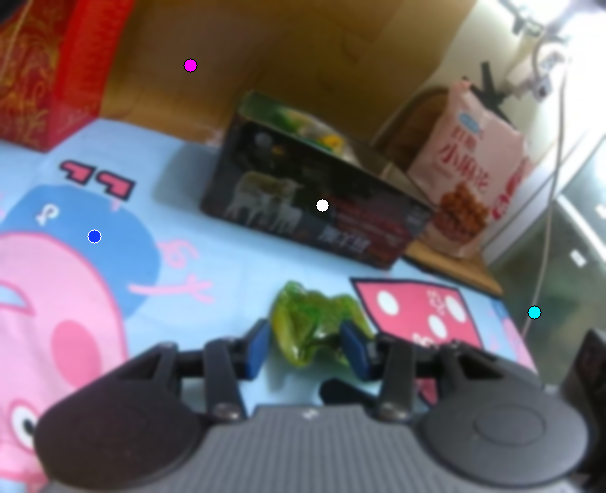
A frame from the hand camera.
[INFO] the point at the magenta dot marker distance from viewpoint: 238 millimetres.
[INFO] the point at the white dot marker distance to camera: 216 millimetres.
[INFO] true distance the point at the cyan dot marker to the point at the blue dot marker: 708 millimetres.
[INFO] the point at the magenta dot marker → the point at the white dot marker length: 227 millimetres.
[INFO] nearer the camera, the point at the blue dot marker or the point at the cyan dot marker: The point at the blue dot marker.
